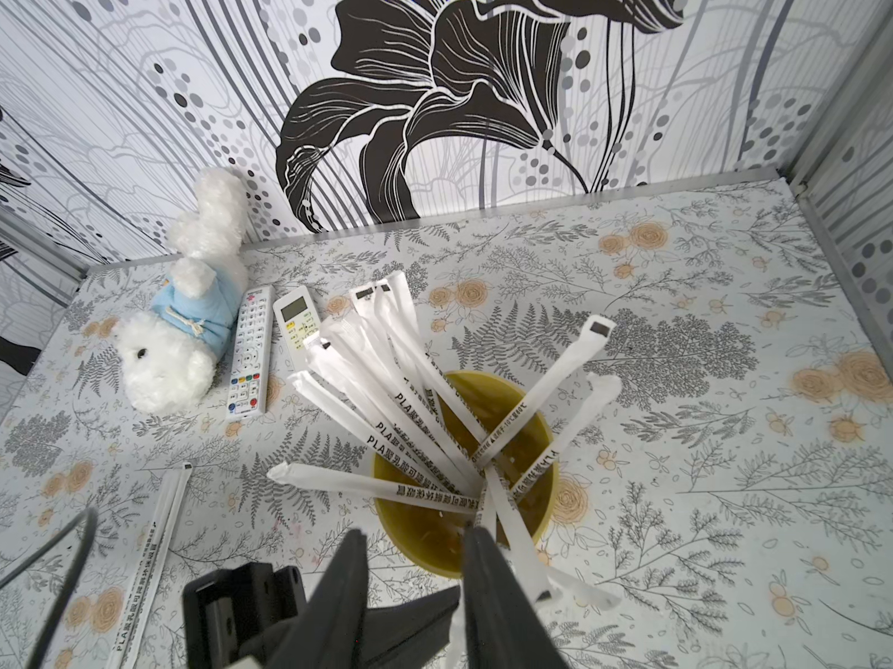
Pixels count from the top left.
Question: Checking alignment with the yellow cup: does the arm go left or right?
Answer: right

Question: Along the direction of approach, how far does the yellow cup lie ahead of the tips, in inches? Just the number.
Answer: 6.0

